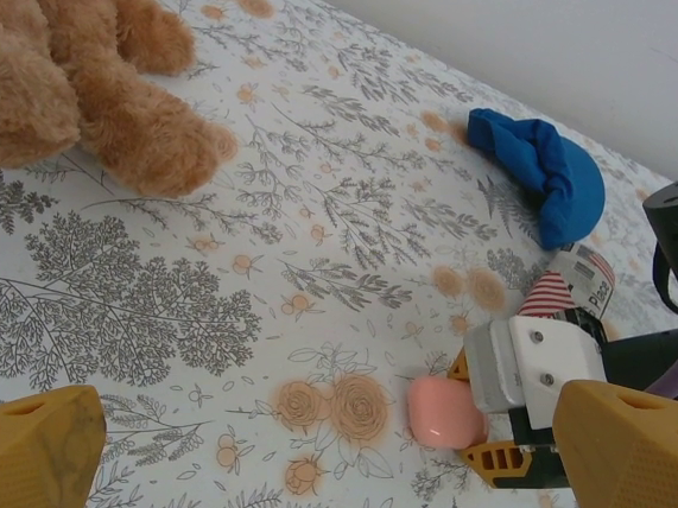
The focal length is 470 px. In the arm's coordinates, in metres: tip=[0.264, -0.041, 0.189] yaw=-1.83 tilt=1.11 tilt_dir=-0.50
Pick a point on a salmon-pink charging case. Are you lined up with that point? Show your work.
Salmon-pink charging case: at (447, 419)
Going straight down, the gripper lands at: (170, 497)
Offset right in the picture ≈ 0.163 m
Offset up in the picture ≈ 0.048 m
Picture right, in the arm's axes = (cos(yaw), sin(yaw)) = (cos(-1.83), sin(-1.83)) = (-0.256, -0.967)
Picture up, in the arm's axes = (-sin(yaw), cos(yaw)) = (0.967, -0.256)
Move = offset right × picture right + offset up × picture up = 0.163 × (-0.256, -0.967) + 0.048 × (0.967, -0.256) = (0.005, -0.170) m
Target = tip + move = (0.264, -0.041) + (0.005, -0.170) = (0.269, -0.211) m
Length of the move = √(0.005² + (-0.170)²) = 0.170 m
Lined up (within 0.02 m)? 0.170 ≥ 0.02, so no
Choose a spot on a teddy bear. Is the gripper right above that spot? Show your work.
Teddy bear: at (54, 30)
Going straight down, the gripper lands at: (170, 497)
Offset right in the picture ≈ -0.120 m
Offset up in the picture ≈ 0.229 m
Picture right, in the arm's axes = (cos(yaw), sin(yaw)) = (cos(-1.83), sin(-1.83)) = (-0.256, -0.967)
Picture up, in the arm's axes = (-sin(yaw), cos(yaw)) = (0.967, -0.256)
Move = offset right × picture right + offset up × picture up = -0.120 × (-0.256, -0.967) + 0.229 × (0.967, -0.256) = (0.252, 0.057) m
Target = tip + move = (0.264, -0.041) + (0.252, 0.057) = (0.516, 0.016) m
Length of the move = √(0.252² + 0.057²) = 0.258 m
Lined up (within 0.02 m)? 0.258 ≥ 0.02, so no
